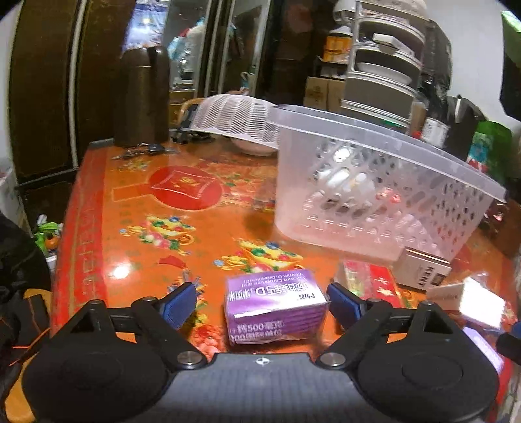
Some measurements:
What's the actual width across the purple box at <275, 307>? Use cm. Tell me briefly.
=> Measured across, the purple box at <275, 307> comes to 5.5 cm.
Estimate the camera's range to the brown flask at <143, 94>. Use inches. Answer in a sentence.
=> The brown flask at <143, 94> has a depth from the camera of 17.5 in.
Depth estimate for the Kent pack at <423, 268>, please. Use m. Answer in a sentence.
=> The camera is separated from the Kent pack at <423, 268> by 0.193 m.
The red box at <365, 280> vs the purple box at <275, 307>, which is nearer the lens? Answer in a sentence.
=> Of the red box at <365, 280> and the purple box at <275, 307>, the camera is closer to the purple box.
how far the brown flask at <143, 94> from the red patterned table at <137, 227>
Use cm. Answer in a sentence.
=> The segment joining the brown flask at <143, 94> and the red patterned table at <137, 227> has a length of 39.7 cm.
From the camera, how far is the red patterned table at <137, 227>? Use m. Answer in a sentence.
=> From the lens, the red patterned table at <137, 227> is about 0.237 m away.
